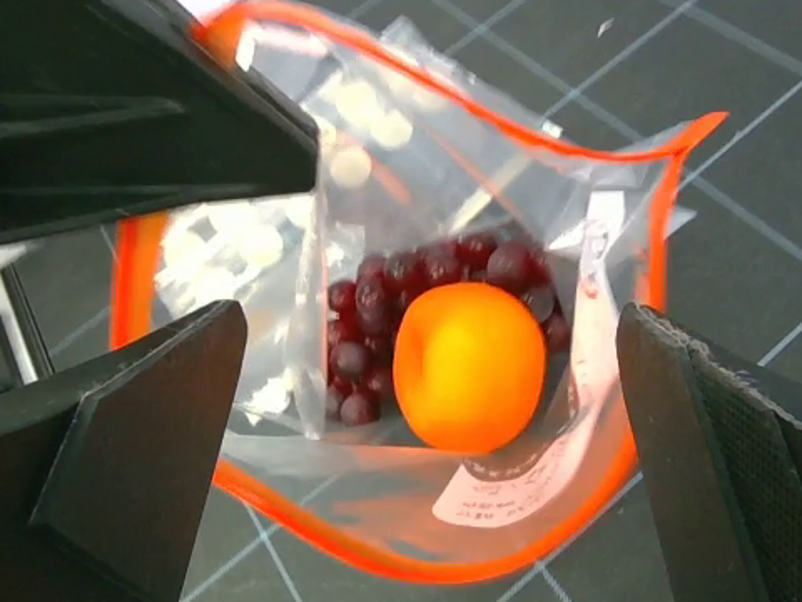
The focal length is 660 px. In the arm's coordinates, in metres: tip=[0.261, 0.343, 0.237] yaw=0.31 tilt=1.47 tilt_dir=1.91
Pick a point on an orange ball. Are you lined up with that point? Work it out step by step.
Orange ball: at (463, 417)
Spot straight below the gripper: (539, 517)
Gap right in the picture ≈ -0.019 m
Gap up in the picture ≈ 0.025 m
Picture right, in the arm's axes = (cos(yaw), sin(yaw)) = (cos(0.31), sin(0.31)) = (0.952, 0.305)
Picture up, in the arm's axes = (-sin(yaw), cos(yaw)) = (-0.305, 0.952)
Move = gap right × picture right + gap up × picture up = -0.019 × (0.952, 0.305) + 0.025 × (-0.305, 0.952) = (-0.026, 0.018) m
Goal = tip + move = (0.261, 0.343) + (-0.026, 0.018) = (0.235, 0.361) m
Distance to move = √((-0.026)² + 0.018²) = 0.032 m
Lined up (within 0.02 m)? 0.032 ≥ 0.02, so no
